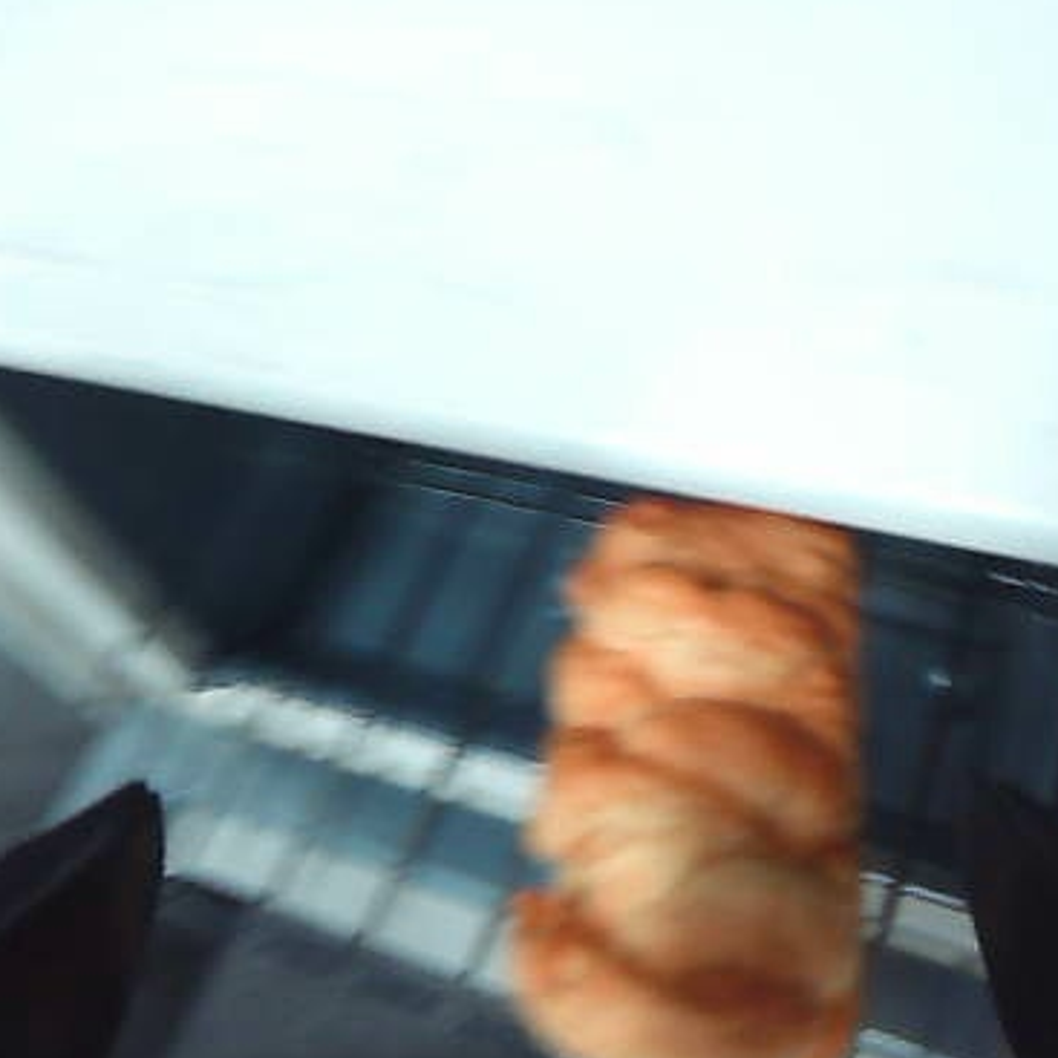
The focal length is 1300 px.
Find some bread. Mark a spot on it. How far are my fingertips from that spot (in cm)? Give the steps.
Where the fingertips would meet: at (569, 821), depth ≈ 12.3 cm
Bread: at (687, 958), depth ≈ 19.2 cm
Forward = object depth − fingertip depth = 19.2 − 12.3 = 6.9 cm
Right of the fingertips ≈ 1.8 cm
Down from the fingertips ≈ 3.7 cm
Total distance = √(forward² + right² + down²) = √(6.9² + 1.8² + 3.7²) = 8.0 cm
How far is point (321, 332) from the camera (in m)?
0.164
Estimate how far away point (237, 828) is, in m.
0.363
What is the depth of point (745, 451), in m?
0.138
